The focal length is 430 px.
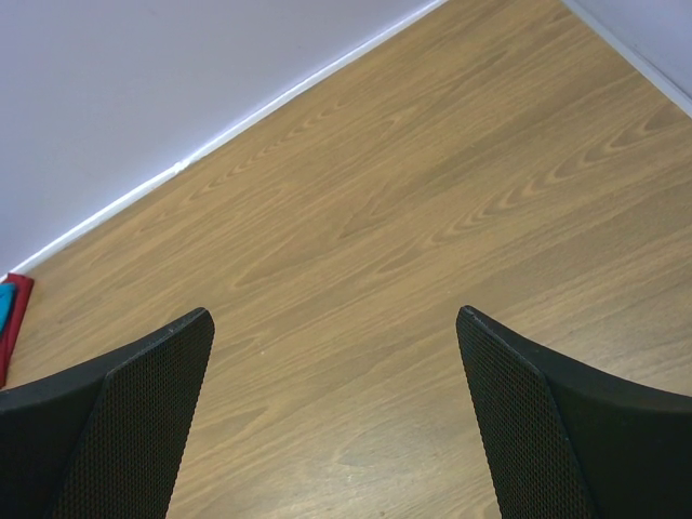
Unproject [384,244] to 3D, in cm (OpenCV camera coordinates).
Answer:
(3.4, -1.6, 41.2)

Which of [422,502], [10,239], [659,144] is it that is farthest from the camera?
[10,239]

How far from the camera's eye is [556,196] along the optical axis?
35.6cm

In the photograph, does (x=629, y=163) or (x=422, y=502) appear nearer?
(x=422, y=502)

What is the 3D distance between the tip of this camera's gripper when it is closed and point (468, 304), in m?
0.228

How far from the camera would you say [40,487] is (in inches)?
2.70

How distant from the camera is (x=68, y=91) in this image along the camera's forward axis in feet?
1.685

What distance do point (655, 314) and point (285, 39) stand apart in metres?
0.492

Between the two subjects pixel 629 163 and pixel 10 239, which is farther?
pixel 10 239

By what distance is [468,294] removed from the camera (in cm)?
35.4

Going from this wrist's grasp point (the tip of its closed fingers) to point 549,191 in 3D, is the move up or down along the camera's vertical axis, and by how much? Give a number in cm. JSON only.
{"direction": "up", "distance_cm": 7.9}

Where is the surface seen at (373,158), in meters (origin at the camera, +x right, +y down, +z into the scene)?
(0.027, -0.113, 0.463)

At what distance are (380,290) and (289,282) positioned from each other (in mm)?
104

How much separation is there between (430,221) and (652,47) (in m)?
0.246

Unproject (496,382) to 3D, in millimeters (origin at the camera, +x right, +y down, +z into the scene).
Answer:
(39, 32, 111)

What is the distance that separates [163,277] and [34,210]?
11.32 inches

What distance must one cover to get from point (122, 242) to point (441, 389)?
50.2 centimetres

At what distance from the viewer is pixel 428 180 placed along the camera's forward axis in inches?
16.50

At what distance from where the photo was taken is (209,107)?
0.580m

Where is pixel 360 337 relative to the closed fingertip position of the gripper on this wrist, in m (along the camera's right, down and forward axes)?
(0.016, 0.049, 0.233)

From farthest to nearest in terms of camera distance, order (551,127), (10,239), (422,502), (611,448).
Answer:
(10,239) → (551,127) → (422,502) → (611,448)

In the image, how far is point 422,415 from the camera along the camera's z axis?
33.1cm

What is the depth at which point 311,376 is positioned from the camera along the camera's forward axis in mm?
387

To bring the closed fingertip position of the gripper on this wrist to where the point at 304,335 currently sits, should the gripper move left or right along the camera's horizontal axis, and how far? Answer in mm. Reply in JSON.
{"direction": "left", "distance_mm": 37}

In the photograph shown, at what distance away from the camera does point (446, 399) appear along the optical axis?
1.077ft

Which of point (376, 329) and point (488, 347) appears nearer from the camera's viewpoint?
point (488, 347)

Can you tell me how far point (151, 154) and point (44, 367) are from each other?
0.329 metres
